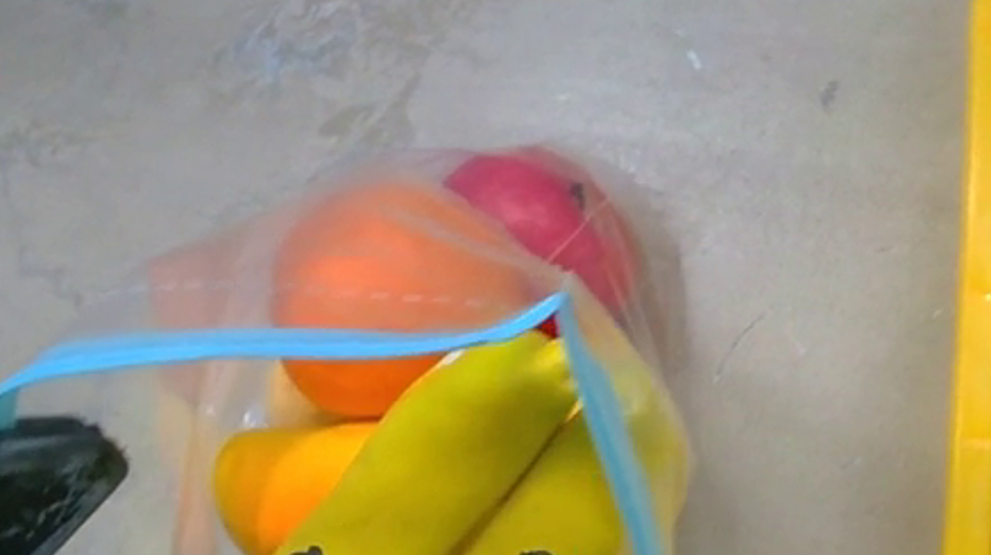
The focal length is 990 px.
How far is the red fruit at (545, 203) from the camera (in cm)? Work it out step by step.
True size ≈ 6.6 cm
Opposite edges: (485, 155), (636, 275)
Size in pixels = √((636 − 485)² + (275 − 155)²) = 193 px
Depth = focal length × true size / size in pixels = 990 × 6.6 / 193 = 33.9 cm
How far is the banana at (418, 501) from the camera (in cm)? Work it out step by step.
True size ≈ 3.3 cm
Opposite edges: (361, 451), (464, 541)
Size in pixels = √((464 − 361)² + (541 − 451)²) = 137 px
Depth = focal length × true size / size in pixels = 990 × 3.3 / 137 = 23.8 cm
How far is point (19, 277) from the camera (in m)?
0.511
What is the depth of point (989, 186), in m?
0.279
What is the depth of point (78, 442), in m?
0.191
